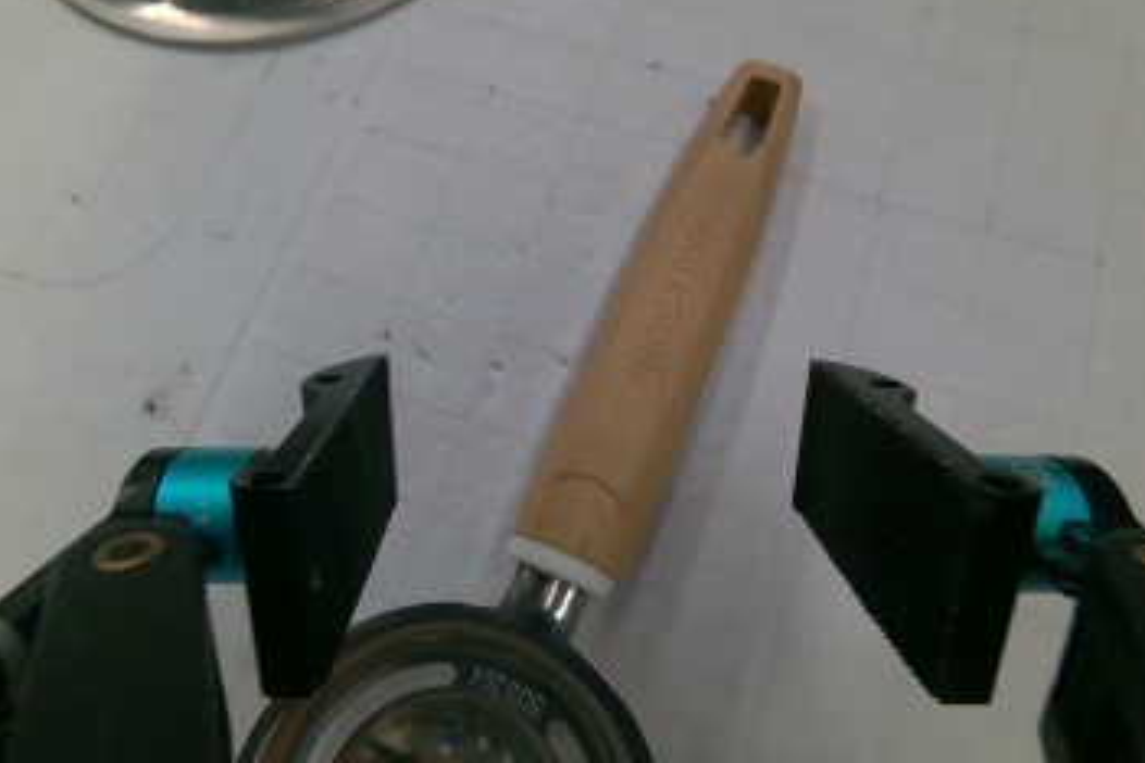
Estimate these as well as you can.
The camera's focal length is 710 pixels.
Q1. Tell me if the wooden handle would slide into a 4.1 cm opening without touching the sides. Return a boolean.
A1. True

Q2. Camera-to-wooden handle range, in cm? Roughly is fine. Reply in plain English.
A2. The range from the camera to the wooden handle is 13 cm.

